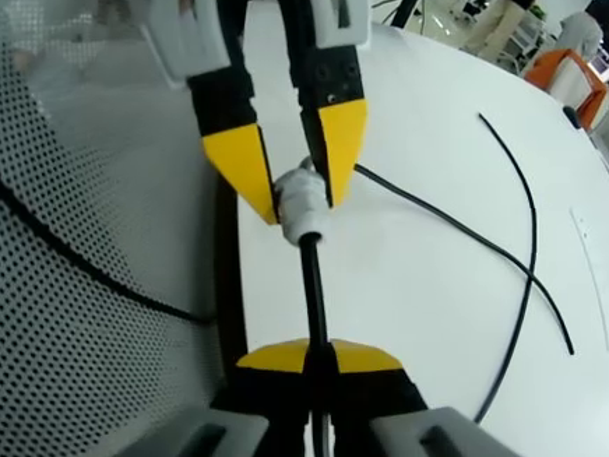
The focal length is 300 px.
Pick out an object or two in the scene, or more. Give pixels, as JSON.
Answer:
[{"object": "black cable", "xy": [312, 278]}]

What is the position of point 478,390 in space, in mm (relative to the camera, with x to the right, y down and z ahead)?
(156, 153, 207)

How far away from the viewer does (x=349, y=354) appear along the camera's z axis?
96 mm

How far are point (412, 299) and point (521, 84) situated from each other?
78.1cm

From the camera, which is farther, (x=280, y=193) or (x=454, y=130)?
(x=454, y=130)

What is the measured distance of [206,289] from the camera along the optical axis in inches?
8.06

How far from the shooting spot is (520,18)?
176.3 cm

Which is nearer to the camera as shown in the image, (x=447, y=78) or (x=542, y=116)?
(x=447, y=78)

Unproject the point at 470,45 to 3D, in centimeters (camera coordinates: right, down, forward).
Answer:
(182.5, -203.2, 244.5)

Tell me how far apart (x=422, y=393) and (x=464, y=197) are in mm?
221

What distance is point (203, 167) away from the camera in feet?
0.805

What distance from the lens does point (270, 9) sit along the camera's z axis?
413 mm

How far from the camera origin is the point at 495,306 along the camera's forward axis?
25.1 cm

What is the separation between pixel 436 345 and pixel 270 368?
192mm

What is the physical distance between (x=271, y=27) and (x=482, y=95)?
41.0cm

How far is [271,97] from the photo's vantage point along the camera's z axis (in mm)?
304

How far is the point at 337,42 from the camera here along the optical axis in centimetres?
9.2

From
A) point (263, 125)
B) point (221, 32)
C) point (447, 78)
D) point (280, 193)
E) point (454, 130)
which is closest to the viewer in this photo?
point (221, 32)
